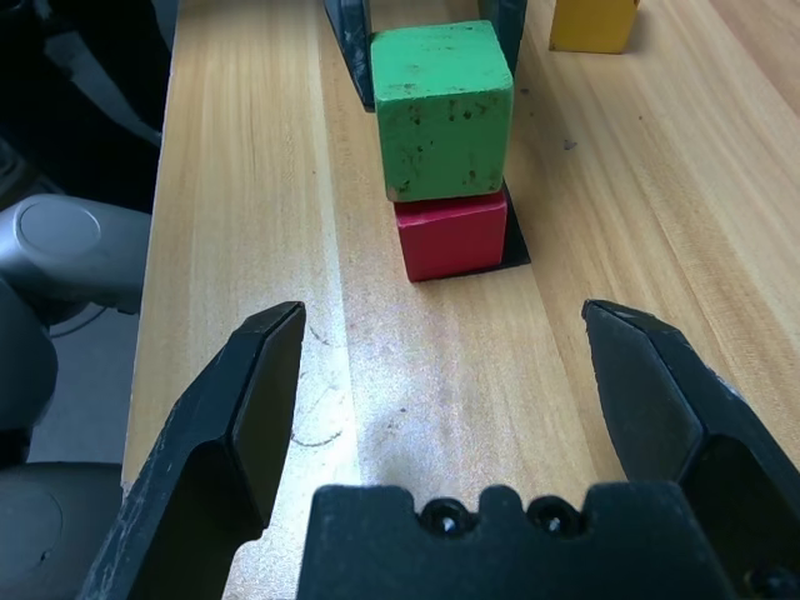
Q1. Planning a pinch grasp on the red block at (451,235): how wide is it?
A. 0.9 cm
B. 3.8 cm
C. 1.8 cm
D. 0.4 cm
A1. B.

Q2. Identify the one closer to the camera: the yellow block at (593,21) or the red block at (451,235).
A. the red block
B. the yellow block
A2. A.

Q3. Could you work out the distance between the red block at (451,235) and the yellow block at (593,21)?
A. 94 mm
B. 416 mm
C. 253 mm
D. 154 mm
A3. D.

